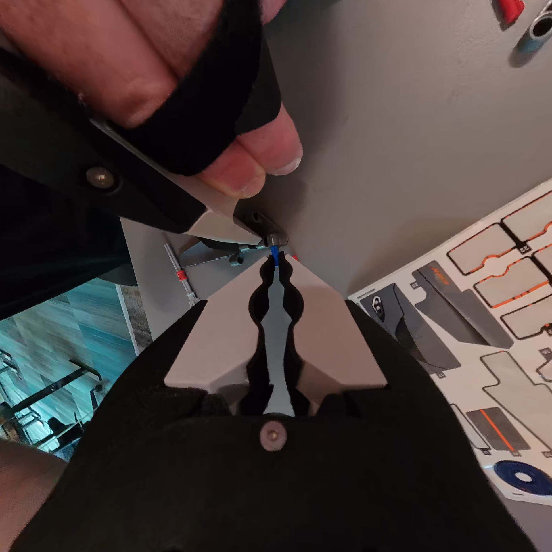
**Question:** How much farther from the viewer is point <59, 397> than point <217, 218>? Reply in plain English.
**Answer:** Approximately 133 inches.

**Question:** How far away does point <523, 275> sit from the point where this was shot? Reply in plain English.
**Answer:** Depth: 4 inches.

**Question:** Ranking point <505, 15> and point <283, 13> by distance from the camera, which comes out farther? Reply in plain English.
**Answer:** I think point <283, 13>.

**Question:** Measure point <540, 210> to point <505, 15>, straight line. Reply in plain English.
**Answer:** About 3 inches.

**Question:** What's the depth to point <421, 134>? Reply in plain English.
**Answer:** 4 inches or so.

